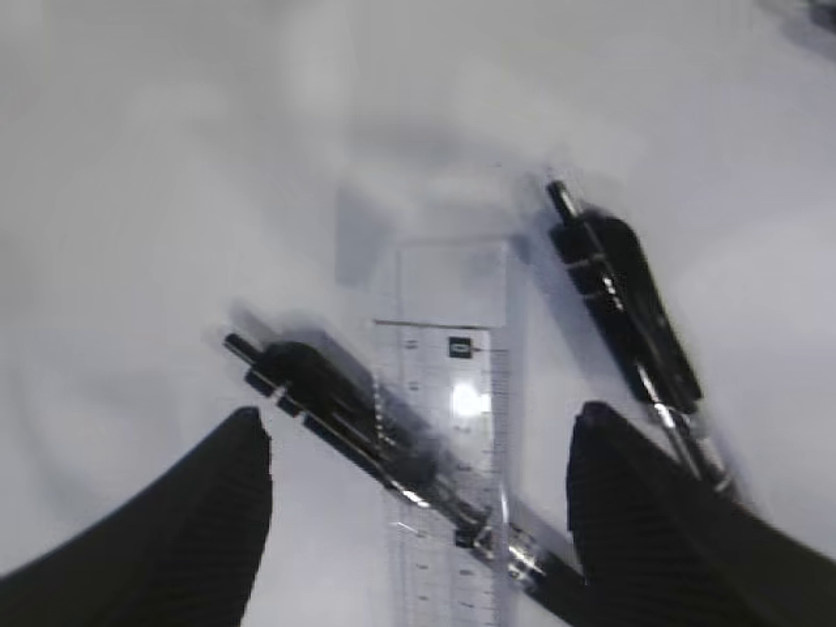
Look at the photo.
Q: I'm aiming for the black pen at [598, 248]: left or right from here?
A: Right, that's it.
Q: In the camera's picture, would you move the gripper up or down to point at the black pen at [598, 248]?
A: Needs to go up.
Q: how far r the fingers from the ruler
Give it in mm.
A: Looks like 20 mm.
